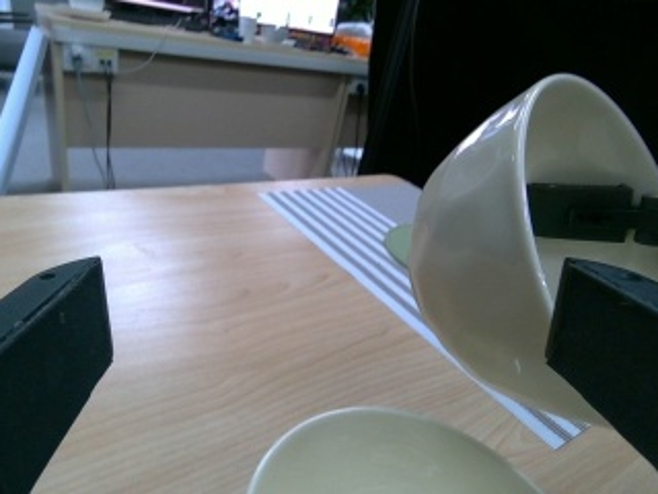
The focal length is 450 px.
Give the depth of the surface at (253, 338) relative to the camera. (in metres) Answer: 0.355 m.
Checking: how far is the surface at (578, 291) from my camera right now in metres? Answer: 0.089 m.
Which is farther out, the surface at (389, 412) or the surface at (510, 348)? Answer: The surface at (389, 412).
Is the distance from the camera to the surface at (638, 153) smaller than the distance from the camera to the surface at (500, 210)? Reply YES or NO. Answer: NO.
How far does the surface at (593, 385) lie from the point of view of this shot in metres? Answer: 0.087 m.
